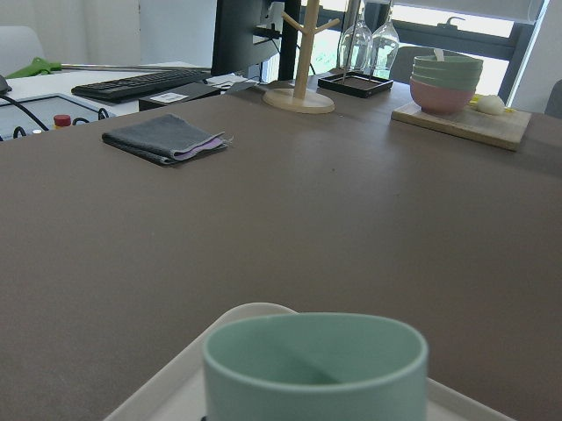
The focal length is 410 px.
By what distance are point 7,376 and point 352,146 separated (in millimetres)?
531

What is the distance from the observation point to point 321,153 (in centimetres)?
59.9

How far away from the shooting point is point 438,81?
785 millimetres

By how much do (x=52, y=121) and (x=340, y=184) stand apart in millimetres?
595

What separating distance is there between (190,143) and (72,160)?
0.474ft

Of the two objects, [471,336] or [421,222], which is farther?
[421,222]

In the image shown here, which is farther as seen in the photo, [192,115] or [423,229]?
[192,115]

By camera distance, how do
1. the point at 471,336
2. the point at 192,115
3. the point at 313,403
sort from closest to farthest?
1. the point at 313,403
2. the point at 471,336
3. the point at 192,115

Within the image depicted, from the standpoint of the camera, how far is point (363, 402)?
128 millimetres

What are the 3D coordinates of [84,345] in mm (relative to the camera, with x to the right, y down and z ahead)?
(-122, 82, 252)

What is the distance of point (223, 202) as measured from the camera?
43.4cm

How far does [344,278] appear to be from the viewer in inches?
13.49

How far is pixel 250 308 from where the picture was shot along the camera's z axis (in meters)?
0.278

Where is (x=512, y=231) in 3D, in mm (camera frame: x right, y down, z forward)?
(257, 20, 454)

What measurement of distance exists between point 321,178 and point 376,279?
0.204 meters

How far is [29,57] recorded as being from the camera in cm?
169.0

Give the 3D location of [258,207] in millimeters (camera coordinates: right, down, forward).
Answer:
(-24, -6, 434)

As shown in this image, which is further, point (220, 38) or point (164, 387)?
point (220, 38)

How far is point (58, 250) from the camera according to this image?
33.0 centimetres

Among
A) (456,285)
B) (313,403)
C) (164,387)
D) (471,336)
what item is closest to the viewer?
(313,403)

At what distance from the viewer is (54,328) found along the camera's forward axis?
0.854ft

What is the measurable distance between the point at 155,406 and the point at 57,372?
6.4 centimetres

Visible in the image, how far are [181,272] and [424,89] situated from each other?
669mm
